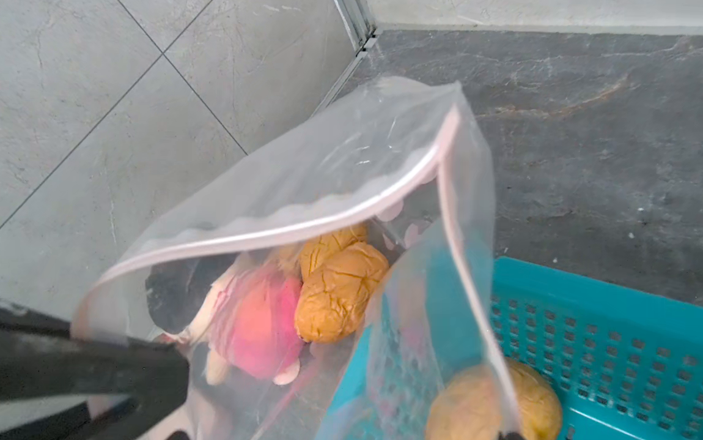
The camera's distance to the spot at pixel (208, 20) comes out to 20 inches.
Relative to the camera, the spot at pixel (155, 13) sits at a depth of 18 inches.
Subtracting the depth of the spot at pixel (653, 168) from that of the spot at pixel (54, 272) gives 5 inches.
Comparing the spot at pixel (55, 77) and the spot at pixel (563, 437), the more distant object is the spot at pixel (55, 77).
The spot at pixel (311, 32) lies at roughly 24 inches from the camera.
